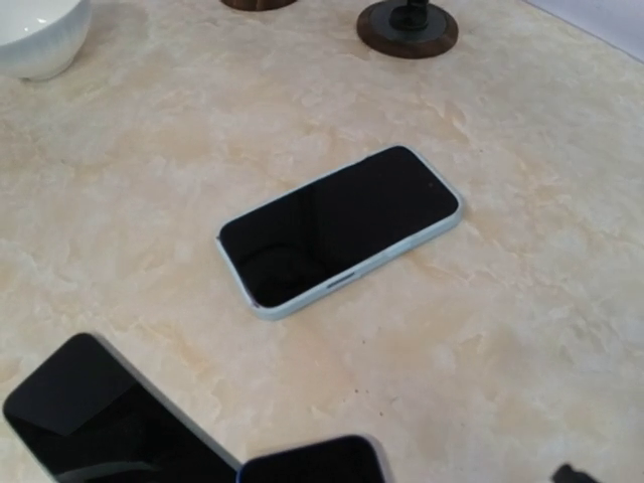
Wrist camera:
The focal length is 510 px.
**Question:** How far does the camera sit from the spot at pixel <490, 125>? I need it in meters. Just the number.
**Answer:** 0.381

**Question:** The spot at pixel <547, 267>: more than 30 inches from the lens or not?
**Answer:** No

